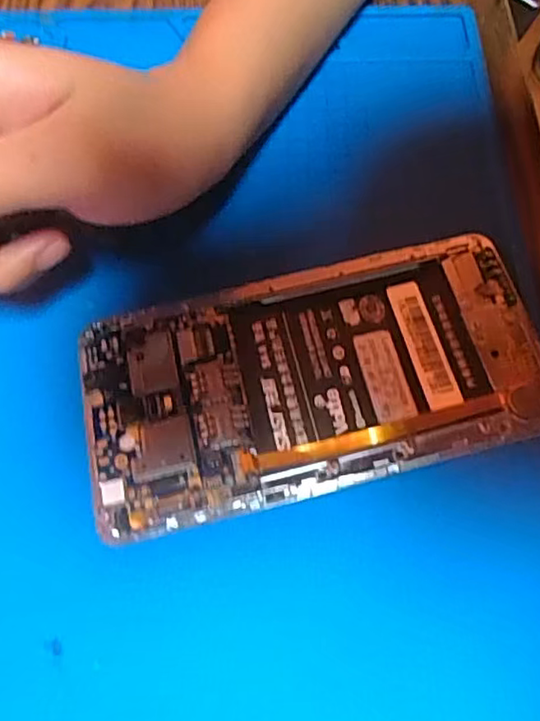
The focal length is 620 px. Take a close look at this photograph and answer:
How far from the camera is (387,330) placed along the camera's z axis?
197mm

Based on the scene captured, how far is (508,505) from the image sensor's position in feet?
0.593

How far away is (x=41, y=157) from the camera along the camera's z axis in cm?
14.6

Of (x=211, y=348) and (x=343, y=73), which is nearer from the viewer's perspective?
(x=211, y=348)

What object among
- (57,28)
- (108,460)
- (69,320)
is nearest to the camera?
(108,460)

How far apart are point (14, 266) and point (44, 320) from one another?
0.036 metres

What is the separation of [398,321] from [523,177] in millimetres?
93

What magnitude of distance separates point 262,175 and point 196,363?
85mm

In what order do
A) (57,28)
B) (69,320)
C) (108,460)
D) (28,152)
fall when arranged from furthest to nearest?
(57,28), (69,320), (108,460), (28,152)

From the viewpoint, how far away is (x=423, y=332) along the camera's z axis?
196 mm

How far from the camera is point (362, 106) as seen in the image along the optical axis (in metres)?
0.245

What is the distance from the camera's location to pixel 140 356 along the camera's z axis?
0.639 feet

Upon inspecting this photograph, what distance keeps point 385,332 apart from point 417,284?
0.82 inches

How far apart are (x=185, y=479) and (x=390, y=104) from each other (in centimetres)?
17.1

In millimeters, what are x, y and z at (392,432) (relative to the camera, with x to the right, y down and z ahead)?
(36, 20, 181)

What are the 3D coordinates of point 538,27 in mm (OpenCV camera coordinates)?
(312, -388, 673)

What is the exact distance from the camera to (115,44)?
0.892 feet

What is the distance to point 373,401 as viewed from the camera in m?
0.189

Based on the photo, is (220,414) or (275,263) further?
(275,263)

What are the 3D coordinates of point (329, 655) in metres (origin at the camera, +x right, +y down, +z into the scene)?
(0.016, 0.078, 0.176)

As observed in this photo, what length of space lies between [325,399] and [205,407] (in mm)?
36

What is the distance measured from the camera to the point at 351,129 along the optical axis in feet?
0.795

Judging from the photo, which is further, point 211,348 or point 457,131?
point 457,131
